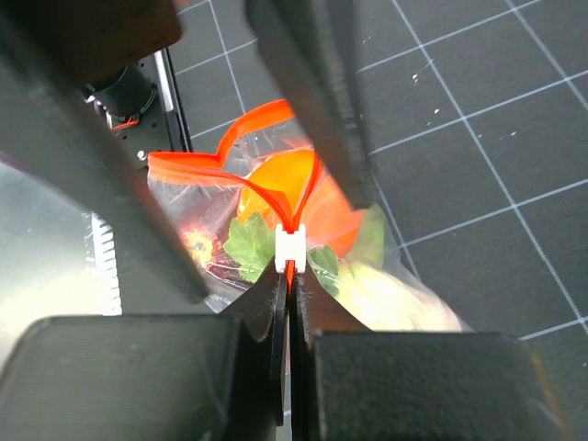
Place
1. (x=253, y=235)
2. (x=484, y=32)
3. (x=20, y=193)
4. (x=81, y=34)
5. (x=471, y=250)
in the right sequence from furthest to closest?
(x=20, y=193) > (x=484, y=32) > (x=471, y=250) > (x=253, y=235) > (x=81, y=34)

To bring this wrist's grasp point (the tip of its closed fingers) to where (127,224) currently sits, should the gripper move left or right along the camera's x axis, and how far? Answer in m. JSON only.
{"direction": "left", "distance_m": 0.035}

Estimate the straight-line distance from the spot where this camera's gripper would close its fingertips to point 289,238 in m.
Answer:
0.034

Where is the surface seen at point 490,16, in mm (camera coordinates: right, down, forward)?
(219, -230, 401)

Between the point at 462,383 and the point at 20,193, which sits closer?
the point at 462,383

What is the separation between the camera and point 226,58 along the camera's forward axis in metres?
0.460

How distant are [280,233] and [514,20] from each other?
43.1cm

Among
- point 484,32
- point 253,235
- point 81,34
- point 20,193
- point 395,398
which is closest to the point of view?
point 395,398

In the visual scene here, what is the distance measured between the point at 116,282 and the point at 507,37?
0.504 metres

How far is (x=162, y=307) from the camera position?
0.369 m

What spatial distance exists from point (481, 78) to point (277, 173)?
0.321 m

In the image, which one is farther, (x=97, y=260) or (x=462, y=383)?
(x=97, y=260)

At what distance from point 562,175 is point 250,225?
1.050 feet

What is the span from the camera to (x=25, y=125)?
6.5 centimetres

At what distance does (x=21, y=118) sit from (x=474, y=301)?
1.116ft

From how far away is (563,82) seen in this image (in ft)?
1.183

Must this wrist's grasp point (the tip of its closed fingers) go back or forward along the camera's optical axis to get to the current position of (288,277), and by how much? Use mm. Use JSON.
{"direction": "back", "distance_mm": 35}

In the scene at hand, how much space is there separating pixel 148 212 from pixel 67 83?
0.118 ft

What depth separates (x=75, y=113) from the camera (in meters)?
0.071

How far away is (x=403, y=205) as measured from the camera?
1.169 feet

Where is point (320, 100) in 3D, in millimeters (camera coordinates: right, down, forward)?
(7, -32, 95)

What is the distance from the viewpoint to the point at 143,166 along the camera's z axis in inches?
16.61

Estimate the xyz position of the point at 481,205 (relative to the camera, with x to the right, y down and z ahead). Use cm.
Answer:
(17.8, -1.4, 34.1)

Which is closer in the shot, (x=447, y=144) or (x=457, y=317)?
(x=457, y=317)

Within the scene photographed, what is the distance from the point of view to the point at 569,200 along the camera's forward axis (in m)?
0.326

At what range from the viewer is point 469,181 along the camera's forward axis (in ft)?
1.150

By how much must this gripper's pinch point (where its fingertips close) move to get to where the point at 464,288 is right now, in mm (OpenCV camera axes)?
(155, 44, 173)
